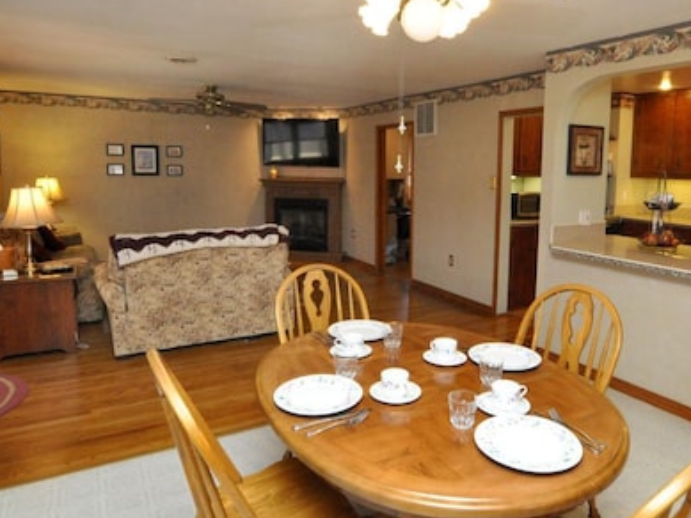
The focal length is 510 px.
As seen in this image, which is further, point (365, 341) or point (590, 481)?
point (365, 341)

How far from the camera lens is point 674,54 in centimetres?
275

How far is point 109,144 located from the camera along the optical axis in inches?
278

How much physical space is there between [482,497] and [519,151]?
169 inches

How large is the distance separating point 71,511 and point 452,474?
1.82 m

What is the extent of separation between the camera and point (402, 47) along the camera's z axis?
138 inches

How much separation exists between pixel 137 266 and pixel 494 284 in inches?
123

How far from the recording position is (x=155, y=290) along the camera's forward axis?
13.1 ft

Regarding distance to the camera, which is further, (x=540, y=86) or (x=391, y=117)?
(x=391, y=117)

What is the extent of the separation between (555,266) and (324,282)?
2031 millimetres

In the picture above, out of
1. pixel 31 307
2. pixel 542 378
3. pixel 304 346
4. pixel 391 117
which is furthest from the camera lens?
pixel 391 117

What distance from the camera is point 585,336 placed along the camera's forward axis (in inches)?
80.8

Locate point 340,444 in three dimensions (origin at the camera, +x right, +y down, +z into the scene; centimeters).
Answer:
(-1, 50, 146)

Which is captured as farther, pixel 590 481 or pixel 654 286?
pixel 654 286

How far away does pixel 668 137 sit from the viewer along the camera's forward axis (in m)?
5.04

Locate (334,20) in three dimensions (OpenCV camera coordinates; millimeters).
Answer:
(-54, -1407, 2908)

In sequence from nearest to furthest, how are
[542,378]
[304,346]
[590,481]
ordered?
[590,481], [542,378], [304,346]

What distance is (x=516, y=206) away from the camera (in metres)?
4.99

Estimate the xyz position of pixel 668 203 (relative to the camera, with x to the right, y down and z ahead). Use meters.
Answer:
(2.32, -0.40, 3.44)

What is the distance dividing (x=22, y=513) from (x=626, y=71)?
12.8ft

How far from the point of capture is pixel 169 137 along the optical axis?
734cm

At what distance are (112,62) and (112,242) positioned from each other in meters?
1.71

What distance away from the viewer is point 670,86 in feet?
15.7
